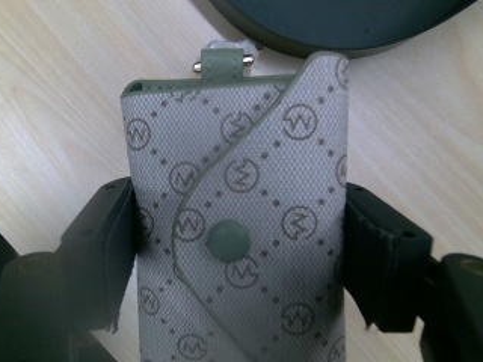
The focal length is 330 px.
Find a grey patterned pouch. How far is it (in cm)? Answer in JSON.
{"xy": [237, 139], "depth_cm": 7.7}
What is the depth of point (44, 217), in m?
0.195
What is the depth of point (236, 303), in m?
0.082
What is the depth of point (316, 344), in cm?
8.2
